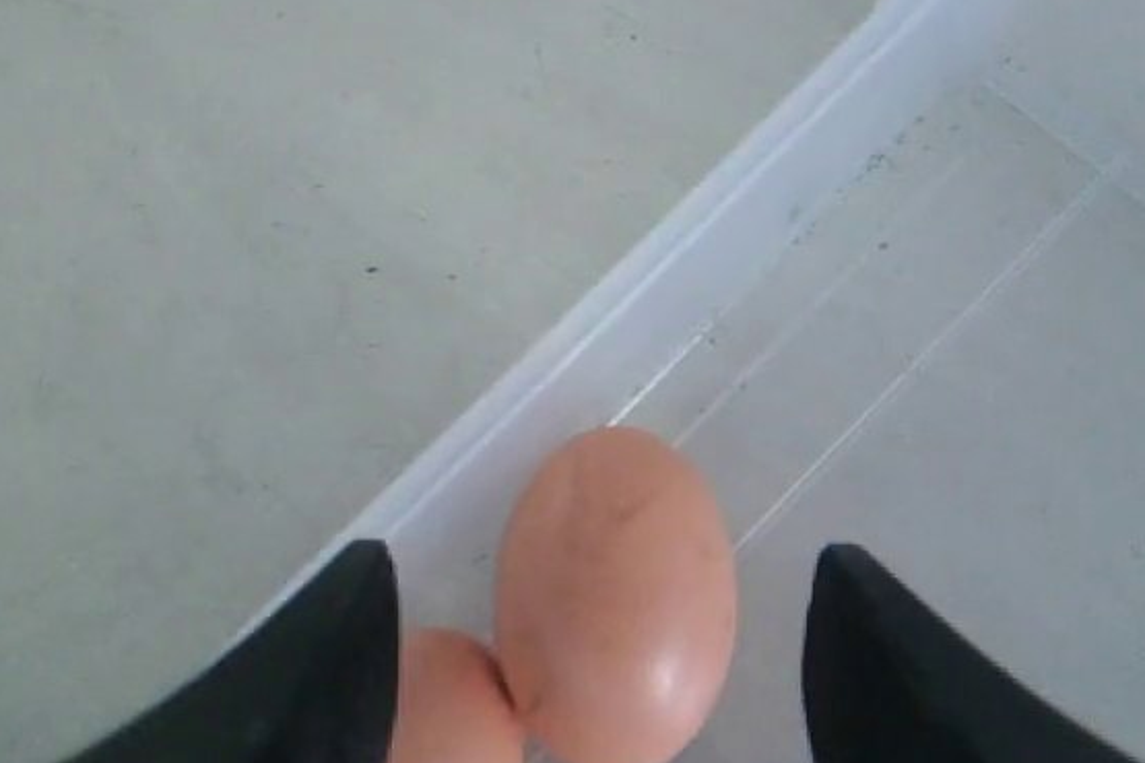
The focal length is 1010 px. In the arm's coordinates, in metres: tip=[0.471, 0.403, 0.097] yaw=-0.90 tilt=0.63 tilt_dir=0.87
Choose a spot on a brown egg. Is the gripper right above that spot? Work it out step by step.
Brown egg: at (613, 566)
Where the gripper would land: (642, 613)
Error right in the picture ~ -0.004 m
Error up in the picture ~ 0.007 m
Picture right, in the arm's axes = (cos(yaw), sin(yaw)) = (cos(-0.90), sin(-0.90)) = (0.622, -0.783)
Picture up, in the arm's axes = (-sin(yaw), cos(yaw)) = (0.783, 0.622)
Move = error right * picture right + error up * picture up = -0.004 * (0.622, -0.783) + 0.007 * (0.783, 0.622) = (0.003, 0.007) m
Target = tip + move = (0.471, 0.403) + (0.003, 0.007) = (0.474, 0.410) m
Length of the move = sqrt(0.003**2 + 0.007**2) = 0.008 m
Lined up (within 0.02 m)? 0.008 < 0.02, so yes
